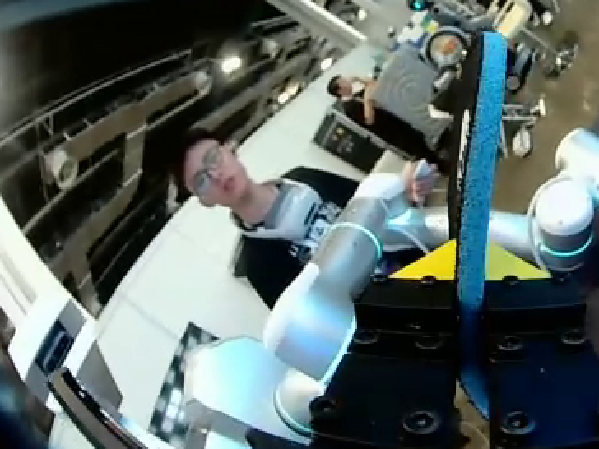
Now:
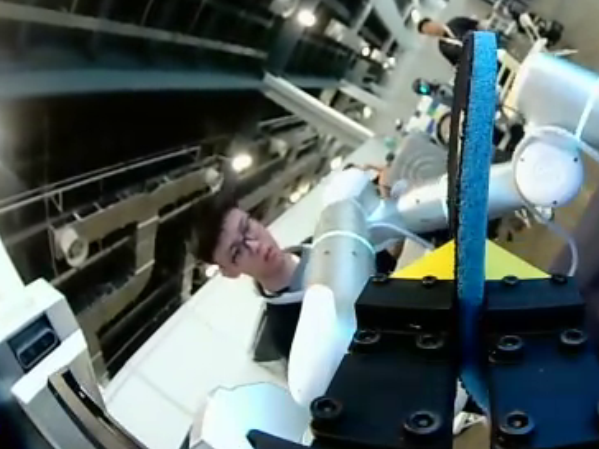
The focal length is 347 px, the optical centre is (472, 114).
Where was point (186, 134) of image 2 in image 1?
[177, 40]
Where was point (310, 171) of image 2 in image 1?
[299, 72]
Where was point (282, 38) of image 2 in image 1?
out of view
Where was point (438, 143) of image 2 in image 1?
[426, 62]
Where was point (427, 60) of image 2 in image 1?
out of view
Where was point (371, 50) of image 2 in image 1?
out of view
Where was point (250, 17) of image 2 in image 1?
out of view
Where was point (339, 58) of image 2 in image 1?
out of view
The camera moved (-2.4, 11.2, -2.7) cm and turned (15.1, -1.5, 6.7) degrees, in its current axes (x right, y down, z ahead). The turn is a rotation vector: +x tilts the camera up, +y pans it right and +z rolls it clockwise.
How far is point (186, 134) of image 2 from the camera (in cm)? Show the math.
Same point in image 1: (177, 40)
Lens distortion: too large to triangulate
Depth ≈ 453.4 cm
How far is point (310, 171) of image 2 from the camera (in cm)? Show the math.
Same point in image 1: (299, 72)
Lens distortion: too large to triangulate
Depth ≈ 702.6 cm
